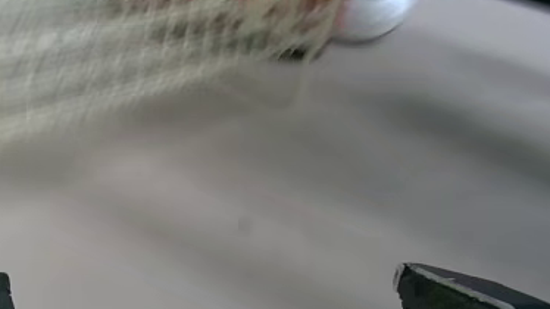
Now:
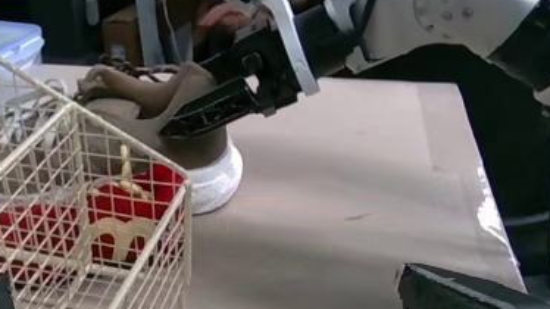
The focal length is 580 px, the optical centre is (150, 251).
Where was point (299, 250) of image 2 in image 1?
[427, 90]
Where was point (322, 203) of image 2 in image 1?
[467, 72]
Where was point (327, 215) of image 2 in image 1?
[469, 81]
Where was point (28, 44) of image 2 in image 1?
out of view
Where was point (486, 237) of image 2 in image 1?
out of view
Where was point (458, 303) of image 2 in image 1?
on the gripper
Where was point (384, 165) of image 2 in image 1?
out of view
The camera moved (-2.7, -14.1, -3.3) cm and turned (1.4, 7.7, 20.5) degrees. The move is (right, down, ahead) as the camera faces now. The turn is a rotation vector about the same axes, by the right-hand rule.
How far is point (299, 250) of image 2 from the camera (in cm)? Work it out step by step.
In image 1: (427, 90)
Lens distortion: small
Without the rotation = (427, 90) rotated by (-1.4, -7.7, -20.5) degrees = (270, 43)
Disparity in y = 43 - 250 = -207 px
Pixels from centre = 43 - 251 = -208 px
Depth = (focal length · move down - pixels from centre · move ahead) / disparity = (580 · (-14.1) - (-208) · (-3.3)) / (-207) = (-8178 - 686.4) / (-207) = -8864.4 / (-207) = 42.8 cm
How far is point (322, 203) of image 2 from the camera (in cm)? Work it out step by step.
In image 1: (467, 72)
Lens distortion: small
Without the rotation = (467, 72) rotated by (-1.4, -7.7, -20.5) degrees = (298, 16)
Disparity in y = 16 - 203 = -187 px
Pixels from centre = 16 - 251 = -235 px
Depth = (focal length · move down - pixels from centre · move ahead) / disparity = (580 · (-14.1) - (-235) · (-3.3)) / (-187) = (-8178 - 775.5) / (-187) = -8953.5 / (-187) = 47.9 cm
